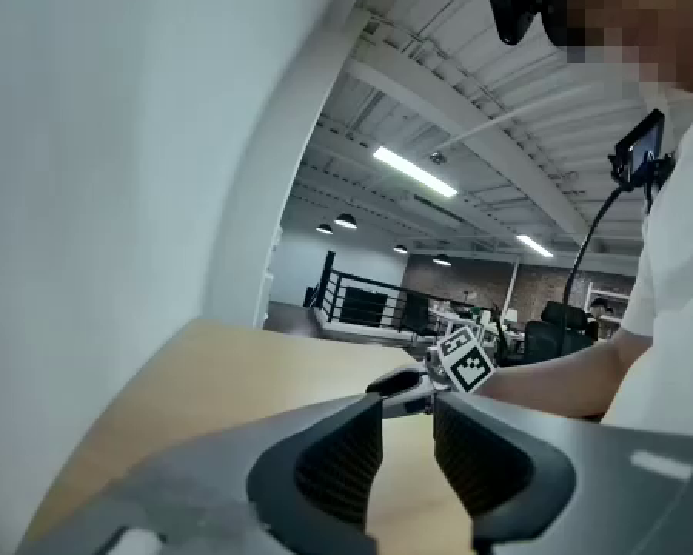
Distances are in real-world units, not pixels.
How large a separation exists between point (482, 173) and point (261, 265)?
3.123m

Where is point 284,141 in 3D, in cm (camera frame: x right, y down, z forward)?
(-36.5, -73.7, 118.2)

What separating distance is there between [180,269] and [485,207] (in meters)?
4.374

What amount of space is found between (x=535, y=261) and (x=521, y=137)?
2653mm

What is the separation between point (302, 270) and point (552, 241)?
490.3 cm

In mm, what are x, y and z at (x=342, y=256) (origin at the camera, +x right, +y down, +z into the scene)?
(-78, -389, 4404)

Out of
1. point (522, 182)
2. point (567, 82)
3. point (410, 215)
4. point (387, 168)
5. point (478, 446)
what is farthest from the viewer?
point (410, 215)

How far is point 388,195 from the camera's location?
4189 millimetres

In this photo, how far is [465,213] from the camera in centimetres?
370.4

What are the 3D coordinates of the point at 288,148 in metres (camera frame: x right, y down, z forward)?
(-0.338, -0.697, 1.197)

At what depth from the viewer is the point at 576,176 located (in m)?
1.954

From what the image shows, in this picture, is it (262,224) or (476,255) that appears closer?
(262,224)

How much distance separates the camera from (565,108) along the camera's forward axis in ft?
4.159

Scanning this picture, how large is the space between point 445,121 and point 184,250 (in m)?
2.295

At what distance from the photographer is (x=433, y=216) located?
3.974 meters

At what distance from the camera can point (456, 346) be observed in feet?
1.086

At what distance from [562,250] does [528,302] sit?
1.252 metres

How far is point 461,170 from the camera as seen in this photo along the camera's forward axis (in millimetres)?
2889

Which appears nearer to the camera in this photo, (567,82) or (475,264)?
(567,82)

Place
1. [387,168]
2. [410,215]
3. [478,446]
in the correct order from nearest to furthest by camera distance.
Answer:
[478,446]
[387,168]
[410,215]

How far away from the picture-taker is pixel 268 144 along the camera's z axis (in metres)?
1.159

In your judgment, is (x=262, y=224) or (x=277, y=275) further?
(x=277, y=275)

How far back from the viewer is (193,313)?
2.934 ft
